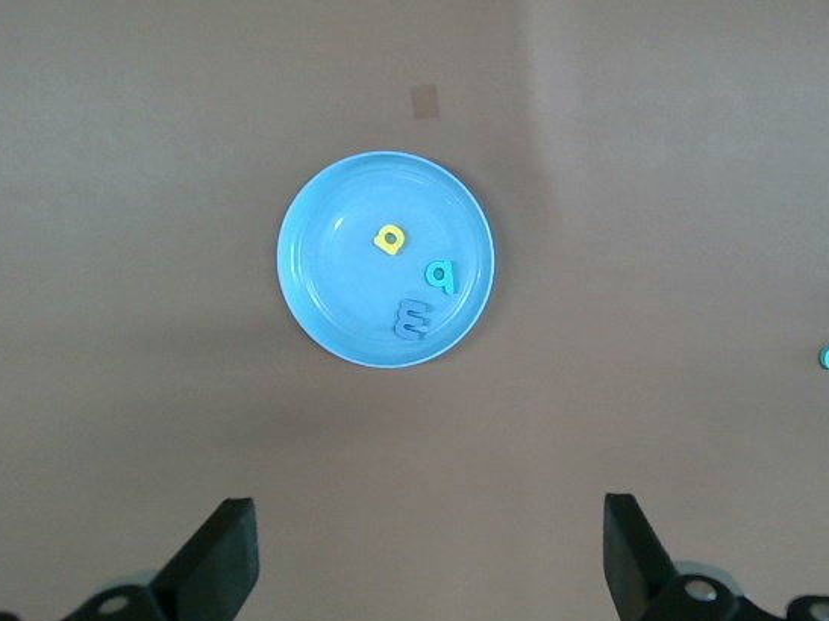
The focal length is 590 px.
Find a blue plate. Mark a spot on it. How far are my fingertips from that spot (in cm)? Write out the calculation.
Where the fingertips would meet: pixel (433, 507), depth ≈ 16.4 cm
Blue plate: pixel (385, 256), depth ≈ 55.3 cm
Forward = object depth - fingertip depth = 55.3 - 16.4 = 38.9 cm
Right of the fingertips ≈ -6.9 cm
Down from the fingertips ≈ -8.9 cm
Total distance = √(forward² + right² + down²) = √(38.9² + (-6.9)² + (-8.9)²) = 40.5 cm
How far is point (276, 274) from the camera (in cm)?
56.1
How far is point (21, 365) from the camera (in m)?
0.572
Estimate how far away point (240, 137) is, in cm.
54.5
